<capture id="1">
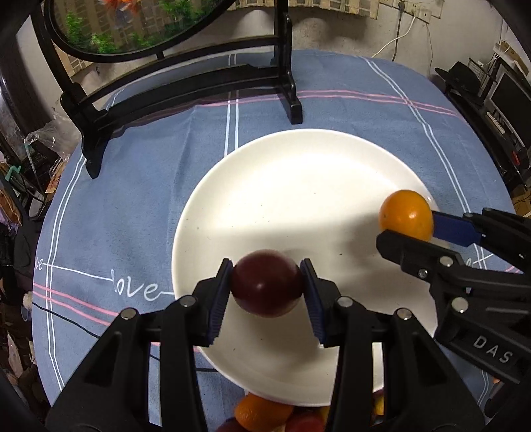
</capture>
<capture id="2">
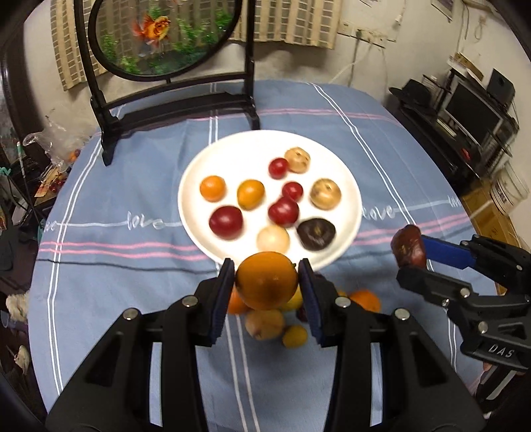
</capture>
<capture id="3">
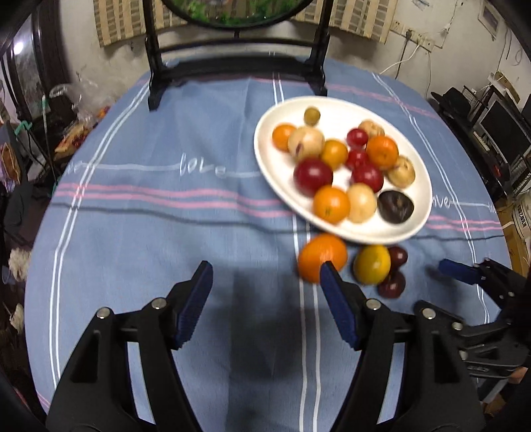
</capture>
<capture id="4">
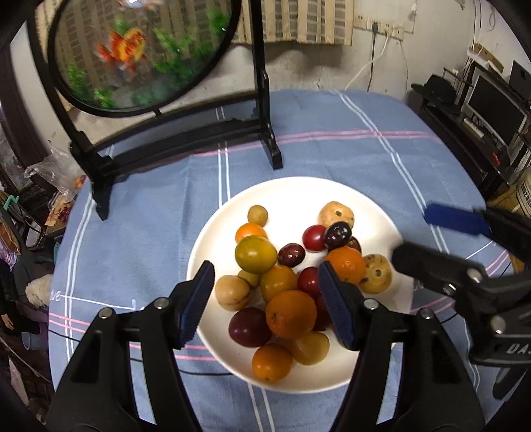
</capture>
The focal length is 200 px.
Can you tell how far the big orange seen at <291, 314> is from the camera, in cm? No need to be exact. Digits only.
15
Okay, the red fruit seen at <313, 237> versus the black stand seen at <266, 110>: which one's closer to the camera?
red fruit
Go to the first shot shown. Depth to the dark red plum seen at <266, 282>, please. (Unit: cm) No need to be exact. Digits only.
9
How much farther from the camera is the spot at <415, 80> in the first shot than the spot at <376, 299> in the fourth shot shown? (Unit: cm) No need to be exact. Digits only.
11
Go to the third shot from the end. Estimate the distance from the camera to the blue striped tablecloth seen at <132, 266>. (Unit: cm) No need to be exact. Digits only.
22
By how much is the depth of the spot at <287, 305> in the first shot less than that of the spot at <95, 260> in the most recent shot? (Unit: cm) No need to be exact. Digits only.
14
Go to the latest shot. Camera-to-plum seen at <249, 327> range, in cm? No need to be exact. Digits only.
16
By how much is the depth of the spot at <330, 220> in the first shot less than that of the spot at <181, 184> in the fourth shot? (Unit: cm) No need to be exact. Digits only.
13
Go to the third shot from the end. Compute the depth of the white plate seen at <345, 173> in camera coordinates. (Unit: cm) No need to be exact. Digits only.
30
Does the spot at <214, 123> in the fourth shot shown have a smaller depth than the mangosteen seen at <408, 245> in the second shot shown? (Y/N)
N
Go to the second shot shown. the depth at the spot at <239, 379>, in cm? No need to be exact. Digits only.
16
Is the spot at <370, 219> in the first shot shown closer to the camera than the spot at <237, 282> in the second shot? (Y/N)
N
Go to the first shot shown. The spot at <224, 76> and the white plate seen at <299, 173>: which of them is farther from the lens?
spot at <224, 76>
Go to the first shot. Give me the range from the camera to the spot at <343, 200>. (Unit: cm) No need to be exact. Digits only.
19
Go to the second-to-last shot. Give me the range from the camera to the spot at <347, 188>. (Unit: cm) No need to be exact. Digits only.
23
